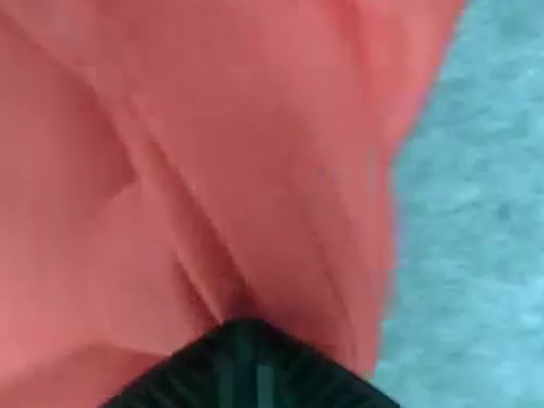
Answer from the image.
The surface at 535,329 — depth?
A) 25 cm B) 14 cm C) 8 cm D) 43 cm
B)
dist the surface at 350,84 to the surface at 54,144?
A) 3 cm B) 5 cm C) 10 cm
B)
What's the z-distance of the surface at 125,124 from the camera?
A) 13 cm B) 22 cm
A)
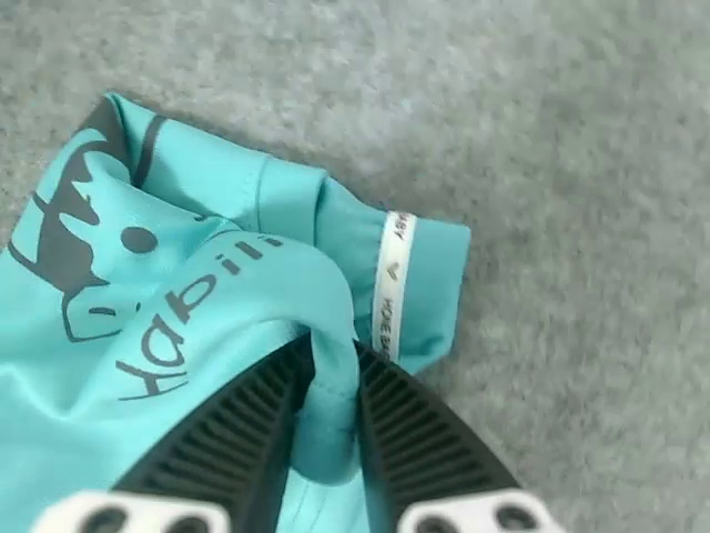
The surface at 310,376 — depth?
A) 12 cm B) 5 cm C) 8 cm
A)
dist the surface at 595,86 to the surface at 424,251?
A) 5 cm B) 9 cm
B)
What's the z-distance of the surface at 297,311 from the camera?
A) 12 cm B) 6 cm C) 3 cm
A)
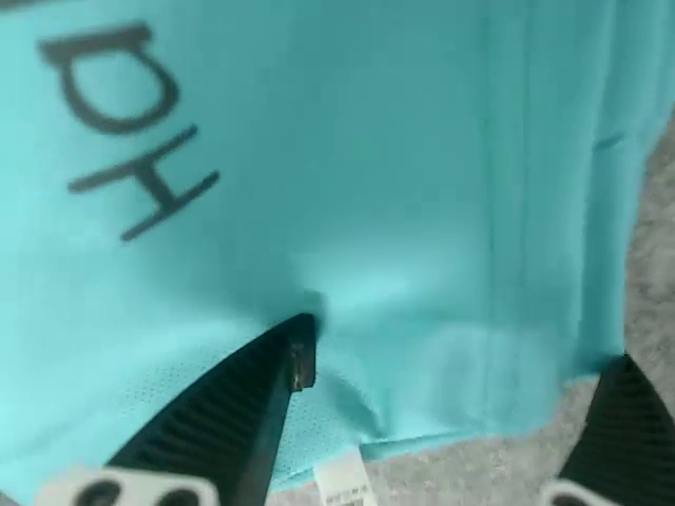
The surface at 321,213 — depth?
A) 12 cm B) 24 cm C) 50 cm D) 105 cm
A)
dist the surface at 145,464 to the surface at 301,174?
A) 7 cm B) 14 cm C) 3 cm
A)
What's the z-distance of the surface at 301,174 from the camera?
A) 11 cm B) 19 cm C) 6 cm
A)
